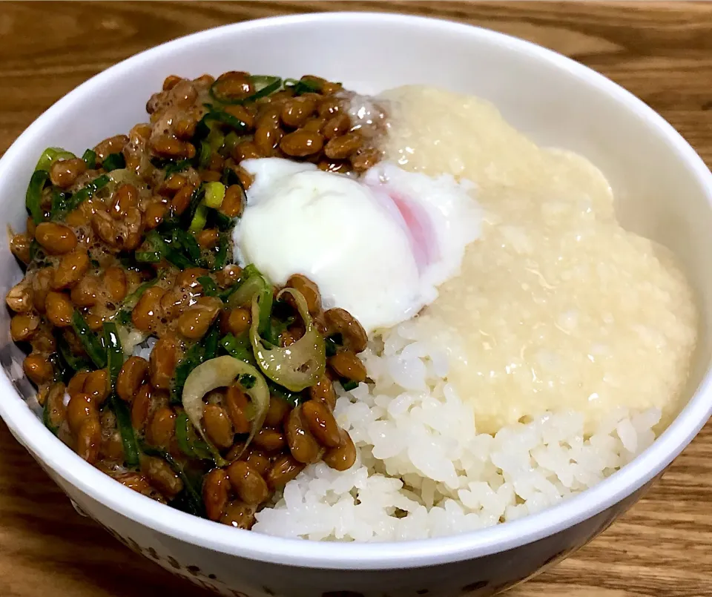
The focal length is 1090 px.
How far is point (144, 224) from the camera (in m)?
0.236
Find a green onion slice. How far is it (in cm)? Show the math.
Position in the image: (221, 379)
Edge pixels: (185, 380), (268, 407)
Size in the image = sqrt((268 - 185)**2 + (407 - 380)**2) = 87 px
True size ~ 1.7 cm
Distance = focal length * true size / size in the image = 1090 * 1.7 / 87 = 21.3 cm
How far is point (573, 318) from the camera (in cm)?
23.6
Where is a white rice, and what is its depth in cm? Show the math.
Position in the image: (443, 457)
Edge pixels: (259, 513), (653, 433)
Size in the image = sqrt((653 - 259)**2 + (513 - 433)**2) = 402 px
True size ~ 8.2 cm
Distance = focal length * true size / size in the image = 1090 * 8.2 / 402 = 22.2 cm
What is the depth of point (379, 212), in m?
0.245
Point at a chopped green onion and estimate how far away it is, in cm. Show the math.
Position in the image: (114, 399)
Edge pixels: (108, 322), (132, 466)
Size in the image = sqrt((132 - 108)**2 + (466 - 322)**2) = 146 px
True size ~ 2.9 cm
Distance = focal length * true size / size in the image = 1090 * 2.9 / 146 = 21.7 cm
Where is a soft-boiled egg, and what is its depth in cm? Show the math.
Position in the image: (357, 233)
Edge pixels: (241, 218), (463, 249)
Size in the image = sqrt((463 - 241)**2 + (249 - 218)**2) = 224 px
True size ~ 5.0 cm
Distance = focal length * true size / size in the image = 1090 * 5.0 / 224 = 24.3 cm
